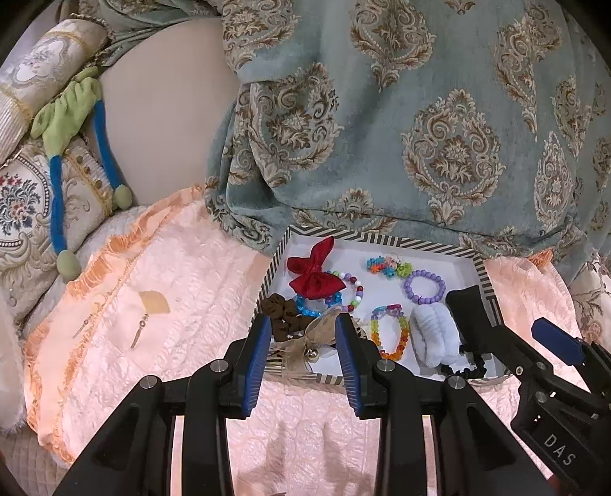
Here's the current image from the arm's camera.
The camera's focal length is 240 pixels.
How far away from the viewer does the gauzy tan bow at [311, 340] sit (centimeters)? 24.2 cm
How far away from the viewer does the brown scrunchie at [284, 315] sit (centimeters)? 26.9 cm
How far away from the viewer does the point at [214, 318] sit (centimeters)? 28.0 cm
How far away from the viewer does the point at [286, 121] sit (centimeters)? 39.7 cm
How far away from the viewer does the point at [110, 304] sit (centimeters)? 28.7 cm
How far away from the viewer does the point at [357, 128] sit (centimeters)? 36.2 cm
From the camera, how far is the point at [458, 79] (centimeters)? 29.4 cm
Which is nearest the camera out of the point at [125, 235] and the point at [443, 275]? the point at [443, 275]
